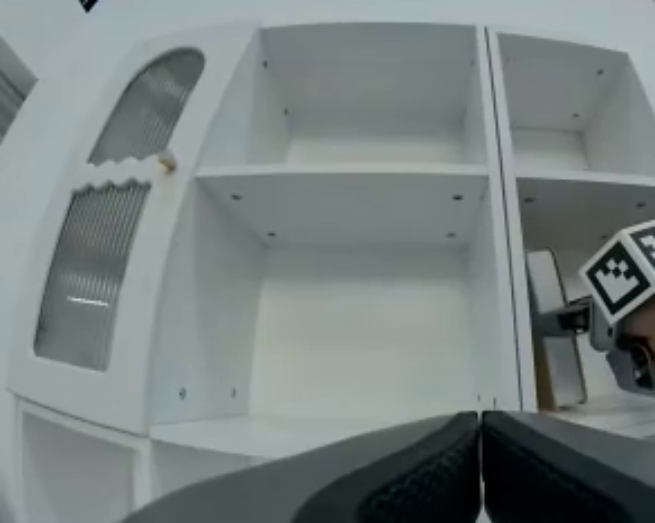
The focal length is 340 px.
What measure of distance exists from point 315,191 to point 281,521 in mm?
436

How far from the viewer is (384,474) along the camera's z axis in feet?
0.237

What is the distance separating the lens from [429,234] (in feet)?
1.802

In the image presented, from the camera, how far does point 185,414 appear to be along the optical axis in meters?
0.440

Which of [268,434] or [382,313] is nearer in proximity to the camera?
[268,434]

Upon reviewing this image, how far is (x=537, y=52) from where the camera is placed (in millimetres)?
458

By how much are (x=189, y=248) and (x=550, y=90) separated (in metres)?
0.684

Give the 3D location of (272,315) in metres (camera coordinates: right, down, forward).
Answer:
(-0.099, 0.095, 0.636)

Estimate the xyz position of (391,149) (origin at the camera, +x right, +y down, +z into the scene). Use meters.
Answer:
(0.125, -0.240, 0.700)

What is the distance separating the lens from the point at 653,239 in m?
0.193

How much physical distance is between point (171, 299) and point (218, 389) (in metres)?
0.162

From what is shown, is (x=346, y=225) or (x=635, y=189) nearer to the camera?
(x=635, y=189)

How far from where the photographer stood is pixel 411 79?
0.613m

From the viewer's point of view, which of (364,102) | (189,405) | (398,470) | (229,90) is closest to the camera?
(398,470)

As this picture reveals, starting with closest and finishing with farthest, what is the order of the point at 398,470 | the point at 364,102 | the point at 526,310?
the point at 398,470, the point at 526,310, the point at 364,102

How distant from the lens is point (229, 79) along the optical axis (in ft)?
1.717

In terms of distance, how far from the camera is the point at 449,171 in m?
0.382

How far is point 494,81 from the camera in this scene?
416 mm

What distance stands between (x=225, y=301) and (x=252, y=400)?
0.181 meters

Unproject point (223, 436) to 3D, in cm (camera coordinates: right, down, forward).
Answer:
(-12.4, 18.7, 37.4)

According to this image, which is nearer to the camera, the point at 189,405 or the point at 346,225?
the point at 189,405

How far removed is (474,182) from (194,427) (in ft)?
1.491

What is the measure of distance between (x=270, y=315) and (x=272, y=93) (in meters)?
0.421
